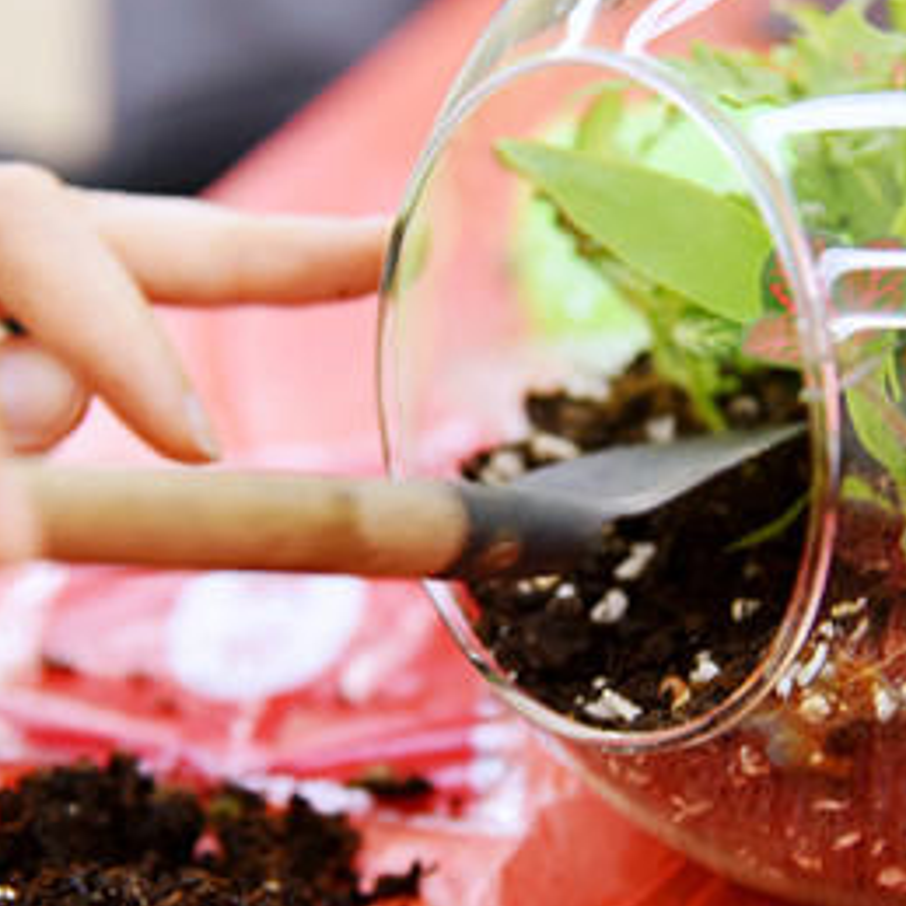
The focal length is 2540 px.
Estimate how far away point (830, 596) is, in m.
0.43
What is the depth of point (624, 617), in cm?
47.1
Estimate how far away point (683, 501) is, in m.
0.48
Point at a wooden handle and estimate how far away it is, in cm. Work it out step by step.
Location: (250, 519)
Opposite edges: (36, 505), (466, 533)
Size in the image = √((466 − 36)² + (533 − 505)²) = 431 px
Actual size ≈ 6.7 cm
Distance = focal length × actual size ÷ size in the image = 2540 × 6.7 ÷ 431 = 39.5 cm
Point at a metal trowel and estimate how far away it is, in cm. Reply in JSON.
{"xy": [323, 519], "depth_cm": 40.0}
